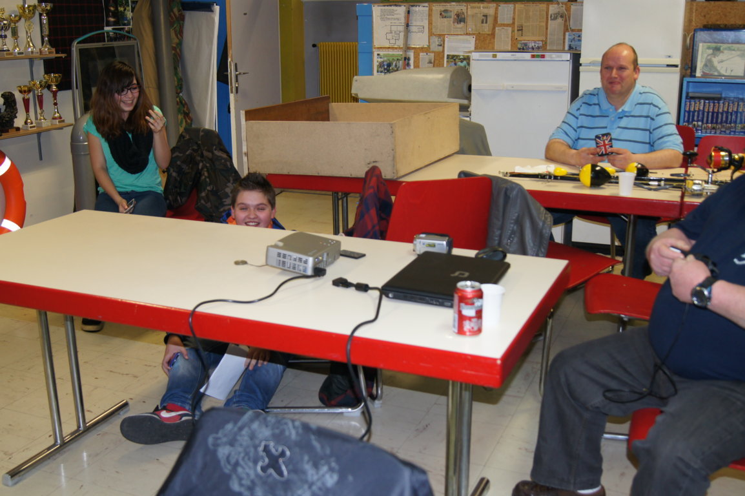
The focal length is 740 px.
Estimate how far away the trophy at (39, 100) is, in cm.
480.5
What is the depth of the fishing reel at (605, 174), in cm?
293.4
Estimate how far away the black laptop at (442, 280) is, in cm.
181.2
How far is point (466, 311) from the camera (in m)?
1.518
